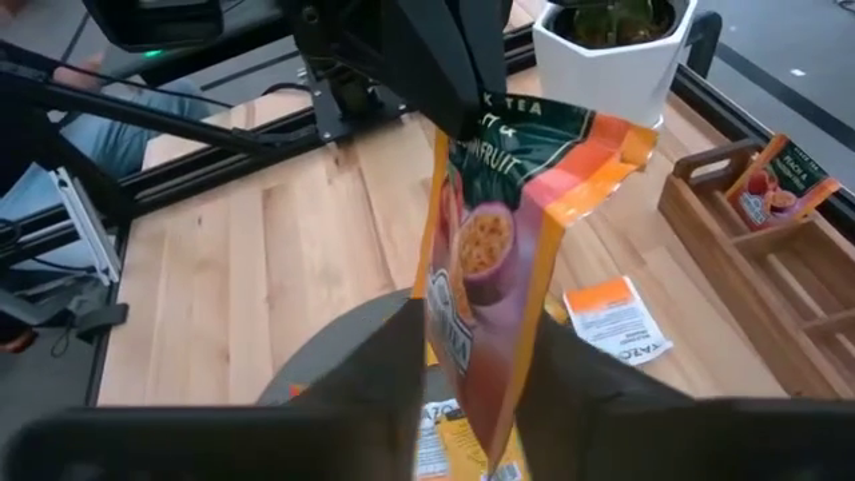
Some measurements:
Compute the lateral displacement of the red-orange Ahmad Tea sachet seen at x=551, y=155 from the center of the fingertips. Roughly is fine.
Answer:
right: 12 mm
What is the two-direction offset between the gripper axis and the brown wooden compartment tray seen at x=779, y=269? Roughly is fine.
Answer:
right: 287 mm / down: 91 mm
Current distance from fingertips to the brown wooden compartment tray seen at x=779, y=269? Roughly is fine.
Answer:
around 381 mm
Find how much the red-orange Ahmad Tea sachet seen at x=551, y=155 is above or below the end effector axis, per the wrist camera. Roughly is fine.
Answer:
up: 43 mm
